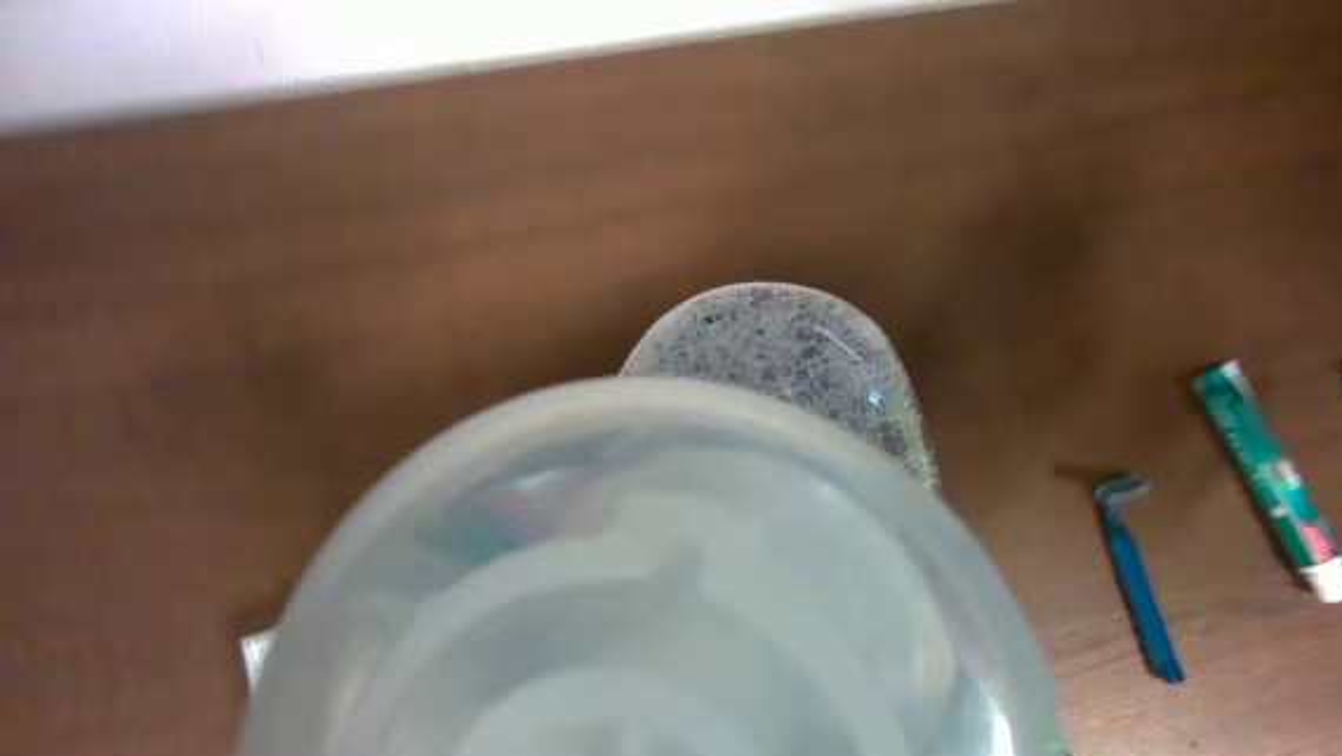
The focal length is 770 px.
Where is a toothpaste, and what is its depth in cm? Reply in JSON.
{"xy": [1227, 396], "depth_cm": 45.1}
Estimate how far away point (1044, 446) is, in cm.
44.1
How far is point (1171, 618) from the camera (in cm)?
42.9
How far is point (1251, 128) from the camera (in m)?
0.510
